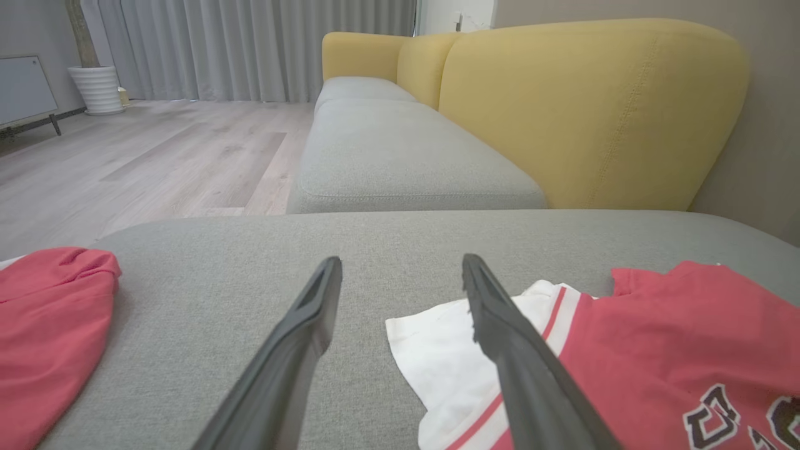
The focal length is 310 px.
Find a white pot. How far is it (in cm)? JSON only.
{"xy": [95, 79], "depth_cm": 234.0}
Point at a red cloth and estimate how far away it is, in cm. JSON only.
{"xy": [59, 282], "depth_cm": 23.3}
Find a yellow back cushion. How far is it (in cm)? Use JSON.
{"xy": [604, 99], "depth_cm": 57.6}
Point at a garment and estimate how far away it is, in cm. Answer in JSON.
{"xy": [679, 355], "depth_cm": 19.1}
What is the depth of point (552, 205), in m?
0.723
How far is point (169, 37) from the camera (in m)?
2.906
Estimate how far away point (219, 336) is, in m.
0.235
